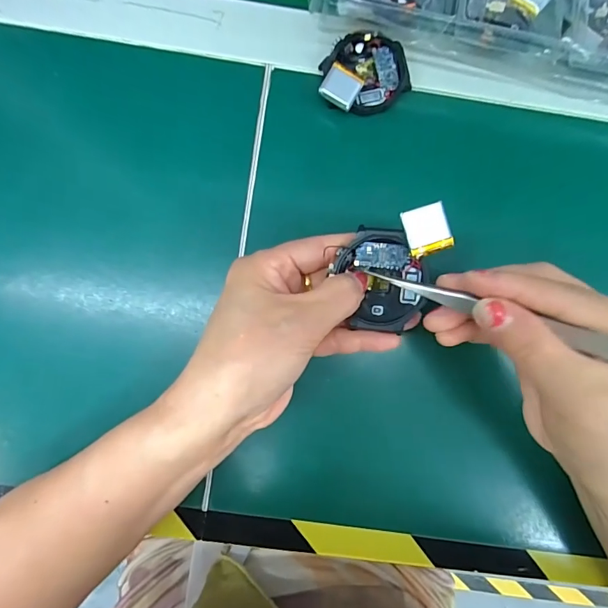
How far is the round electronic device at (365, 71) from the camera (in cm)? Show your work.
Opposite edges: (318, 70), (408, 70)
Physical span ≈ 5.6 cm
Span in the image = 408 - 318 = 90 px
Focal length ≈ 400 px
Depth = focal length · physical span / span in the image = 400 · 5.6 / 90 = 24.9 cm
